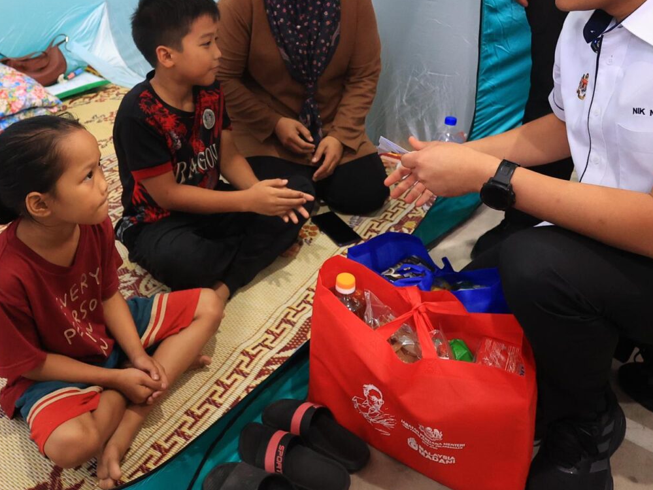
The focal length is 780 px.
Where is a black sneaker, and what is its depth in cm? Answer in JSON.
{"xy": [574, 472], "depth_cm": 125.4}
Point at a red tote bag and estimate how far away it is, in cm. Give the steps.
Position in the image: (427, 390)
Edge pixels: (314, 299), (529, 470)
Apparent span = sqrt((529 - 314)^2 + (470 - 299)^2) = 275 px
True span: about 43.0 cm
Distance = focal length * true span / apparent span = 780 * 43.0 / 275 = 122.0 cm
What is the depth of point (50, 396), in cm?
124.6
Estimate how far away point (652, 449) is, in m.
1.354
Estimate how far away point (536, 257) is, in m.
1.166
